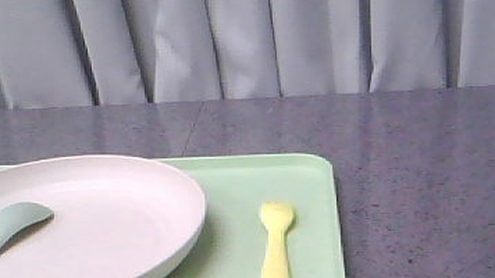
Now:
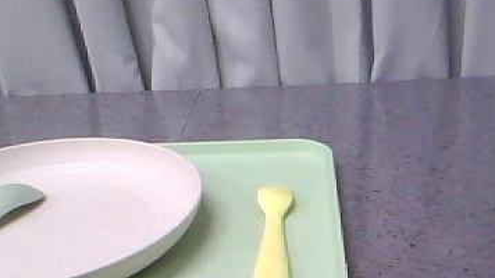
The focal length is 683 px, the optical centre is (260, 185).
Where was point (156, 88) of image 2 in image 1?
[159, 100]
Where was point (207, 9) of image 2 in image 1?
[208, 21]
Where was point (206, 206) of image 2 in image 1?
[210, 223]
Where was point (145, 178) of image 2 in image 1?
[150, 194]
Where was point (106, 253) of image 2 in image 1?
[114, 271]
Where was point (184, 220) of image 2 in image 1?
[190, 238]
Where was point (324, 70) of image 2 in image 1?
[324, 80]
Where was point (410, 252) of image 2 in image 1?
[408, 268]
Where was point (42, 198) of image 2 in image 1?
[51, 216]
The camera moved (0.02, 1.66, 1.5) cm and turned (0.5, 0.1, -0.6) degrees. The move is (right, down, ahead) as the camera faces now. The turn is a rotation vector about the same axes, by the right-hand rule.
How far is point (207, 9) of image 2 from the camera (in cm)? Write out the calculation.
Same point in image 1: (208, 21)
Lens distortion: small
With the camera's turn undone = (208, 21) rotated by (-0.5, -0.1, 0.6) degrees = (209, 27)
Disparity in y = 27 - 9 = 18 px
Pixels from centre = 27 - 185 = -158 px
Depth = (focal length · move down - pixels from centre · move ahead) / disparity = (683 · 1.66 - (-158) · 1.5) / 18 = (1133.78 - (-237)) / 18 = 1370.78 / 18 = 76.2 cm
